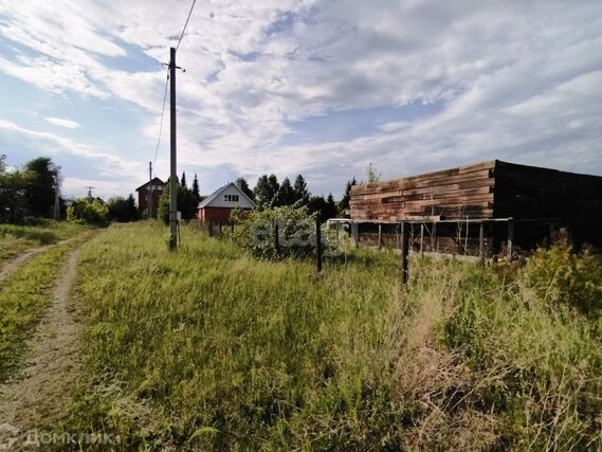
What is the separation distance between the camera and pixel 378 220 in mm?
15876

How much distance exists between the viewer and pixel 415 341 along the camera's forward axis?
3.55 m

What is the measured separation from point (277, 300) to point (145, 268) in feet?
14.6

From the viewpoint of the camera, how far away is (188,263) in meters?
9.43

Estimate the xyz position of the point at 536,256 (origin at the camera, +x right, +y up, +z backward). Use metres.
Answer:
(3.35, -0.44, -4.88)

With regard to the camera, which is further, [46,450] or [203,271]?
[203,271]

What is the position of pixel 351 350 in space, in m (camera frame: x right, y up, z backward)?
(0.56, -1.37, -3.78)

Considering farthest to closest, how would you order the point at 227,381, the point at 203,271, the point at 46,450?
1. the point at 203,271
2. the point at 227,381
3. the point at 46,450

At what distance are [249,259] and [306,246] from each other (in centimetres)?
228

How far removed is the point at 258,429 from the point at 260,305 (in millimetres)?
2743

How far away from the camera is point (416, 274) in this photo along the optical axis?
5892mm

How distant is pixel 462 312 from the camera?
397cm

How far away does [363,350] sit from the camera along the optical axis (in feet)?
11.7

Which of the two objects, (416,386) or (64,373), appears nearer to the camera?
(416,386)

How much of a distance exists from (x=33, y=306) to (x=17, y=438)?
4114 mm

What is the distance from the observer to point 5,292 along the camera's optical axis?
7.05 m

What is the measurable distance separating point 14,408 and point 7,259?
11.4 m

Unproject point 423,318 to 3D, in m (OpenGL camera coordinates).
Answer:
(1.34, -1.01, -3.76)

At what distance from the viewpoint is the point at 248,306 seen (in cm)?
560

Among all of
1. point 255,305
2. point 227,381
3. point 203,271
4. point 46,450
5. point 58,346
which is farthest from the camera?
point 203,271

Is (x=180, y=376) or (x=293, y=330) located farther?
(x=293, y=330)

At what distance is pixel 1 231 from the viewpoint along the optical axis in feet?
71.5

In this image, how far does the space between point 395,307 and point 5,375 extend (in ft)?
14.3
